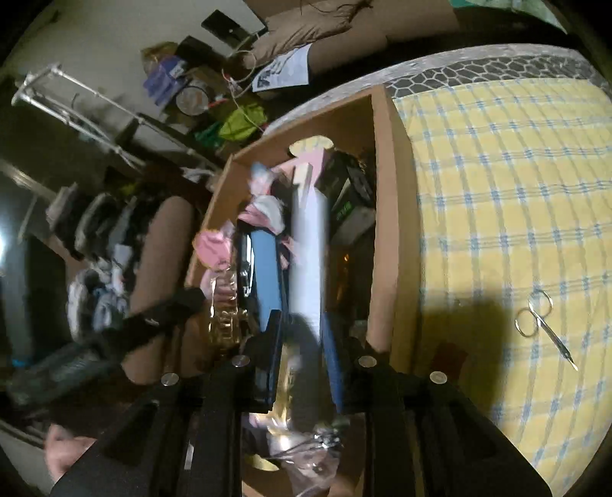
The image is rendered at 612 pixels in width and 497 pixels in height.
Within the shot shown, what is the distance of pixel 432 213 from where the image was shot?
19.2 cm

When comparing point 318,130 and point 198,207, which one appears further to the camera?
point 198,207

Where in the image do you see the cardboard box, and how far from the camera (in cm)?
[383,214], 12.4 cm

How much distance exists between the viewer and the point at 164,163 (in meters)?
1.286

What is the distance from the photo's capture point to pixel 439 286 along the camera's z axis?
16.7cm

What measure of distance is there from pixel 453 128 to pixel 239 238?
273 mm

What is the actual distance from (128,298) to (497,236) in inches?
37.30

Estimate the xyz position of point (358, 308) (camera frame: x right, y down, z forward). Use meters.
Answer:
(0.045, 0.042, 0.173)

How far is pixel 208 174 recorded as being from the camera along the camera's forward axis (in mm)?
1101

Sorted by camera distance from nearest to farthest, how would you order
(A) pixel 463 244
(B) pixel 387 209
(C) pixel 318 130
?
(B) pixel 387 209 → (A) pixel 463 244 → (C) pixel 318 130

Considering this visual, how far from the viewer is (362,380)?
0.247 feet

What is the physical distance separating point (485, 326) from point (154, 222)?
3.165 ft

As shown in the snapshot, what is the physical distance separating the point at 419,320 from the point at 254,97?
1122mm

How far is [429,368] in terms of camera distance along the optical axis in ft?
0.484

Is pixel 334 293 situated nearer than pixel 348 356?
No

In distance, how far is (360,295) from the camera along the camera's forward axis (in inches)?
6.97

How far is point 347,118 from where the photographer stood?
0.677ft

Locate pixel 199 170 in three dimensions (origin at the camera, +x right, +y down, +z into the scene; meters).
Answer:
(-0.539, -0.446, 1.128)
